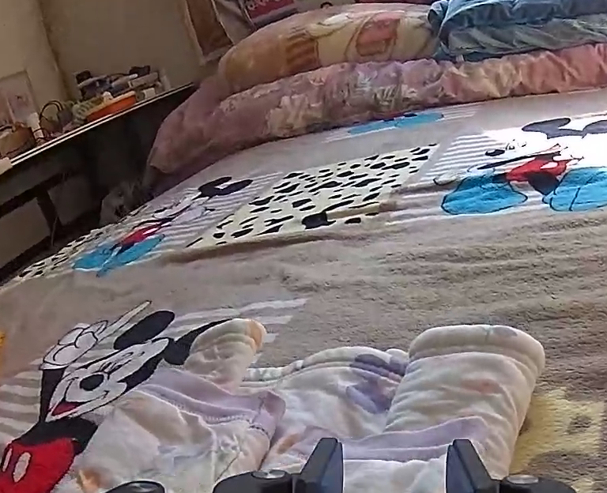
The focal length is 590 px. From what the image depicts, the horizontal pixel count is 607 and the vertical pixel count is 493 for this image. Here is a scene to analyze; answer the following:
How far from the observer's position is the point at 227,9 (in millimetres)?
1719

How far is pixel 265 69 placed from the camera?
1.381 m

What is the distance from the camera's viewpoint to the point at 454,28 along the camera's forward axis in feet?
3.540

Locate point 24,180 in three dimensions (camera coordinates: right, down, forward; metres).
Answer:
(-1.047, -0.266, 2.031)

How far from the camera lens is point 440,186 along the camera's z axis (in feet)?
1.998

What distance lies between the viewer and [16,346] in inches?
24.04

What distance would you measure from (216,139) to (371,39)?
1.425ft

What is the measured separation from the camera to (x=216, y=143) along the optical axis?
1405 millimetres

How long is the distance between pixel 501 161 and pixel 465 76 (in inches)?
18.96

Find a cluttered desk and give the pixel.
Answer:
[29,144]

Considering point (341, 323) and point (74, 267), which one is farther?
point (74, 267)

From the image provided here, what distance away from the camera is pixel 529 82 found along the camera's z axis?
39.41 inches

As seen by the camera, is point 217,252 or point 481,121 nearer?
point 217,252

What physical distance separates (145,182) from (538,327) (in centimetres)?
142.3

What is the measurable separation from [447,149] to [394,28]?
0.565m

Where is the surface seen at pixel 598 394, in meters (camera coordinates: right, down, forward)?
(0.138, 0.068, 0.247)

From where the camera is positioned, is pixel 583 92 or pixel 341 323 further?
pixel 583 92

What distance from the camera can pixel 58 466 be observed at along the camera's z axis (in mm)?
339
